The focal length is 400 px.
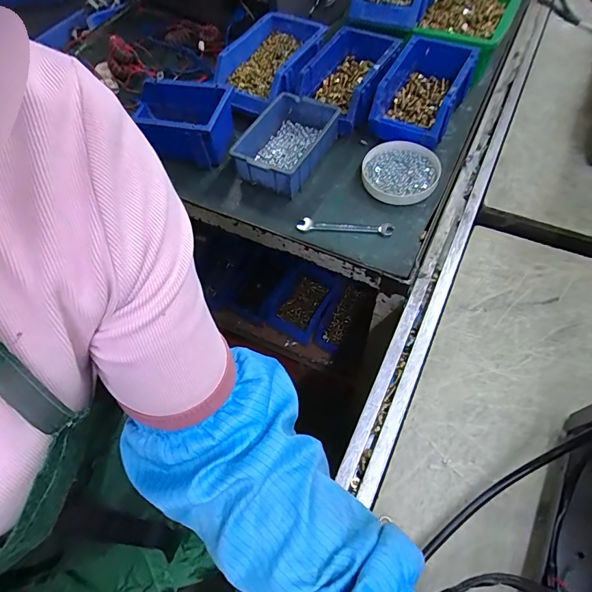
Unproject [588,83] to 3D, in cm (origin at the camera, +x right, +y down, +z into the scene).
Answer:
(50.4, -36.6, 68.5)

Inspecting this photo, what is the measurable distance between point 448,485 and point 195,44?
0.794m

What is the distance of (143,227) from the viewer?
0.621ft

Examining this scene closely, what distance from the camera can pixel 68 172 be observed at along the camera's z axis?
161mm

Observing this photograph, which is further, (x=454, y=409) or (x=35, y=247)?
(x=454, y=409)

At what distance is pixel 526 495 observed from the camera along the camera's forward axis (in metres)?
0.367

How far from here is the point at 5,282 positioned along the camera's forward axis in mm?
160

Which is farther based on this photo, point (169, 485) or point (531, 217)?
point (531, 217)

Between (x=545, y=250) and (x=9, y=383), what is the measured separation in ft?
1.819

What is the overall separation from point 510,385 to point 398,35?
21.21 inches

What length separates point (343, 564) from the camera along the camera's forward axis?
234mm

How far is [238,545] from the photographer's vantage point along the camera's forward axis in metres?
0.251

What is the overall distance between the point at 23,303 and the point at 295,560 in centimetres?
20.8

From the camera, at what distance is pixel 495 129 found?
62.8 centimetres

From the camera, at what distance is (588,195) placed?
0.545 meters

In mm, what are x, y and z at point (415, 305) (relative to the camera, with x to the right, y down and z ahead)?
(143, 11, 476)

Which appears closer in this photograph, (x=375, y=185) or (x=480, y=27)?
(x=375, y=185)

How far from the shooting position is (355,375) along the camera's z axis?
826mm

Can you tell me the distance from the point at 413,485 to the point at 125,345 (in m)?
0.308

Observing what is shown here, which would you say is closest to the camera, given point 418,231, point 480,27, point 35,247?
point 35,247

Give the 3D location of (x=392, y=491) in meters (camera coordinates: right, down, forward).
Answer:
(0.093, 0.189, 0.385)

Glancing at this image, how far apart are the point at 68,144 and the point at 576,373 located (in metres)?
0.491

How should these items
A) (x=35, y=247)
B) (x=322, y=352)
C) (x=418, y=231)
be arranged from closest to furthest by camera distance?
(x=35, y=247), (x=418, y=231), (x=322, y=352)
